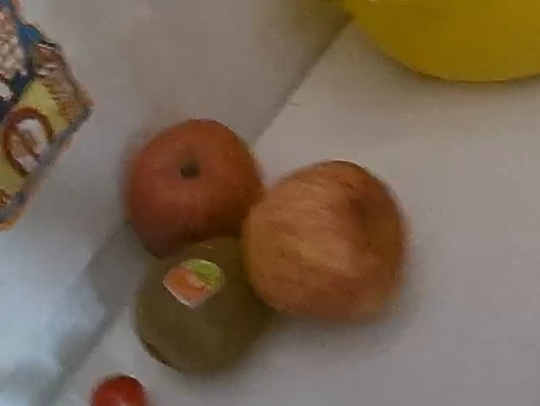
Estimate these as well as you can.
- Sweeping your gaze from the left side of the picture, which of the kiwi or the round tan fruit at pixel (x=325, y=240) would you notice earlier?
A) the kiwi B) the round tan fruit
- A)
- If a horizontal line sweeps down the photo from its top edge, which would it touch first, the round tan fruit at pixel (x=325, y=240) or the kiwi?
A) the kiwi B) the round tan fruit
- B)
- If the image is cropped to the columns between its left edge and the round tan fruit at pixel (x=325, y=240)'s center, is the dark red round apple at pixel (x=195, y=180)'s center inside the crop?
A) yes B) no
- A)
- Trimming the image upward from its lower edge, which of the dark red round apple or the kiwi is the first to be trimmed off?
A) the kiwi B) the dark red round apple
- A)
